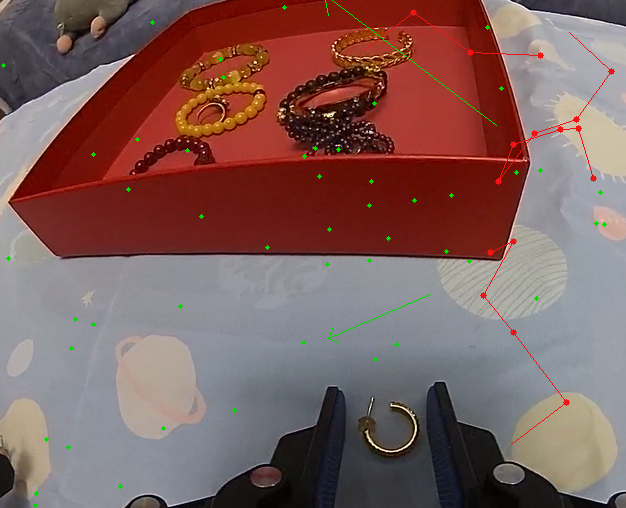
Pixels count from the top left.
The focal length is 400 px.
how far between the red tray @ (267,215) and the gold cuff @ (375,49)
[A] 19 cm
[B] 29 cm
[A] 19 cm
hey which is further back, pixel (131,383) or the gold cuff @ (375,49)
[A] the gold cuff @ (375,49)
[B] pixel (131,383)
[A] the gold cuff @ (375,49)
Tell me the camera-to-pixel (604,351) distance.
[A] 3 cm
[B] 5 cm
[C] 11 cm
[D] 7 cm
[C] 11 cm
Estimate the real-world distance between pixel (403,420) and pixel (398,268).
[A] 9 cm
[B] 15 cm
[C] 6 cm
[C] 6 cm
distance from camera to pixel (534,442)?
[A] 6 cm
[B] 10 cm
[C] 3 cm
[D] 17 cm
[B] 10 cm
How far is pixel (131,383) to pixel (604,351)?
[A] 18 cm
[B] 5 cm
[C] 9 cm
[A] 18 cm
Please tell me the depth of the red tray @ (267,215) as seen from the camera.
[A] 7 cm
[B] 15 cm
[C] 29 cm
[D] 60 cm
[B] 15 cm
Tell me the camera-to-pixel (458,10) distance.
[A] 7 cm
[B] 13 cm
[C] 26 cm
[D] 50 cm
[C] 26 cm
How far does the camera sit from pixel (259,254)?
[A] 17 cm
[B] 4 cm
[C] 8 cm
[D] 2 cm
[A] 17 cm
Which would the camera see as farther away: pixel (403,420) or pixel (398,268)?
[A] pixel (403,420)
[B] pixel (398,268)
[B] pixel (398,268)
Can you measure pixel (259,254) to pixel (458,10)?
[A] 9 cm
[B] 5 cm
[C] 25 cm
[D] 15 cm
[C] 25 cm
